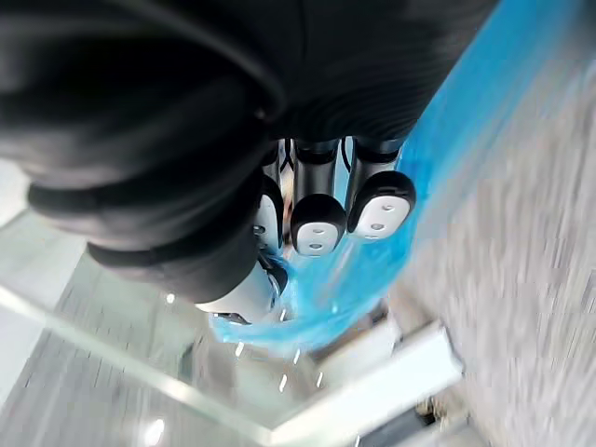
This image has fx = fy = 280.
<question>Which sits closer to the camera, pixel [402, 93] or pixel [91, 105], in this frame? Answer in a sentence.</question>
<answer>Between pixel [402, 93] and pixel [91, 105], the lens is nearest to pixel [91, 105].</answer>
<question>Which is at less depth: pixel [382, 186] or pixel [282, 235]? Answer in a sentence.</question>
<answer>The nearer to the camera, of pixel [382, 186] and pixel [282, 235], is pixel [382, 186].</answer>
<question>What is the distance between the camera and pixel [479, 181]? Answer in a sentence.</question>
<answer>The distance between the camera and pixel [479, 181] comes out to 30.4 centimeters.</answer>
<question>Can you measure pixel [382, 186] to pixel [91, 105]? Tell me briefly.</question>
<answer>The distance of pixel [382, 186] from pixel [91, 105] is about 9.1 centimeters.</answer>
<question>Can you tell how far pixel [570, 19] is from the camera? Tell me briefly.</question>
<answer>Pixel [570, 19] lies at roughly 11.4 centimeters from the camera.</answer>
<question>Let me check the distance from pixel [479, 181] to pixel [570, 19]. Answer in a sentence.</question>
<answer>The vector from pixel [479, 181] to pixel [570, 19] has a length of 21.1 centimeters.</answer>
